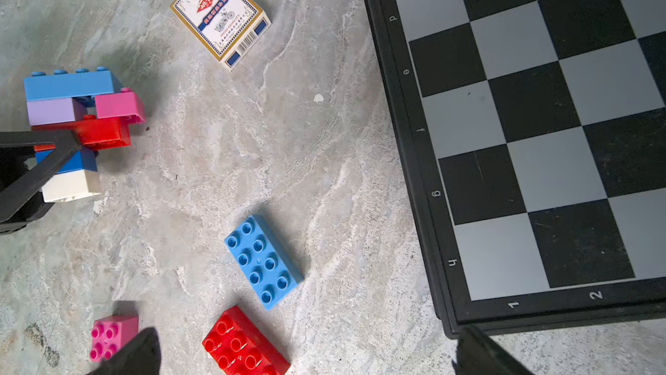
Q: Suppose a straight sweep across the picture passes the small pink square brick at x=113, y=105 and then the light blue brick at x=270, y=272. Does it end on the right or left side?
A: right
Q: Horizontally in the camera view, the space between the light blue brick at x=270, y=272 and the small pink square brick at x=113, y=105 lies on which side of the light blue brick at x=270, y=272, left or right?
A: left
